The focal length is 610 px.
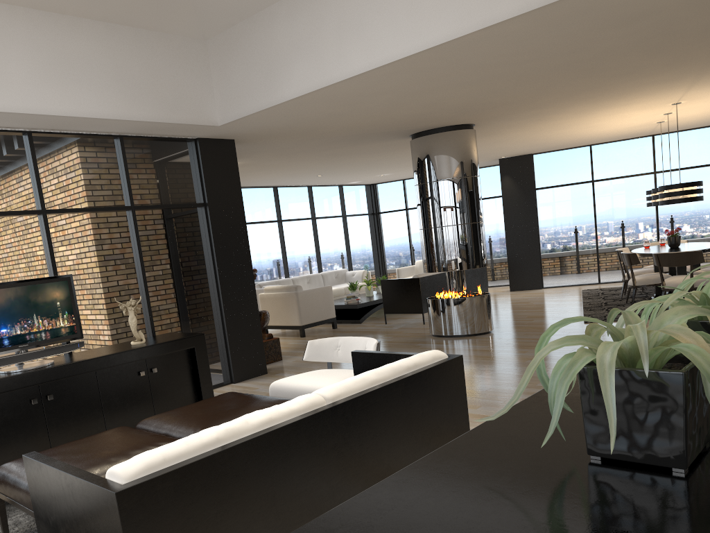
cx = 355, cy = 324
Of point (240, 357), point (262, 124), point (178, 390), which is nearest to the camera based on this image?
point (178, 390)

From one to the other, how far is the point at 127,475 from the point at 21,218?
428 cm

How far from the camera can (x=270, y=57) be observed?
5491mm

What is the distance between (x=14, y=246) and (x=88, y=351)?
3.62ft

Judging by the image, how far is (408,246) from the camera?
14.8 meters

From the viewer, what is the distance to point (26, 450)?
480 cm

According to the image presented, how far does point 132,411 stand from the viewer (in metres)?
5.44

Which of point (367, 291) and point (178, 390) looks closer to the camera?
point (178, 390)

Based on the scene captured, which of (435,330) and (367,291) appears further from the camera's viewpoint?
(367,291)

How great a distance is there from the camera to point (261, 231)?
12402mm

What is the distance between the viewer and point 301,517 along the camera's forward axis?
2518mm

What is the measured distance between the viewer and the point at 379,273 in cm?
1503

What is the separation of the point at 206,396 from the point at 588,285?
353 inches

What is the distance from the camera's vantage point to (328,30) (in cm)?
498

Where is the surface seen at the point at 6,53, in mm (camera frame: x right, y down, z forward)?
(-2689, -2093, 4723)

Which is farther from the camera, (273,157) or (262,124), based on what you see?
(273,157)

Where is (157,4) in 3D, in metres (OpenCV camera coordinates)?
(-1.71, -2.77, 5.29)

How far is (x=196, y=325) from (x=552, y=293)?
292 inches

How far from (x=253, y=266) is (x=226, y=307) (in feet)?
18.0

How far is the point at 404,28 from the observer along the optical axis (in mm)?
4500

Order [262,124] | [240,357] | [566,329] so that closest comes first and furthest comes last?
[262,124] < [240,357] < [566,329]

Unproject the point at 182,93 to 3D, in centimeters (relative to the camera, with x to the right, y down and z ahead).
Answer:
(-165, -221, 585)

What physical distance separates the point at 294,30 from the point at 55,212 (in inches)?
106
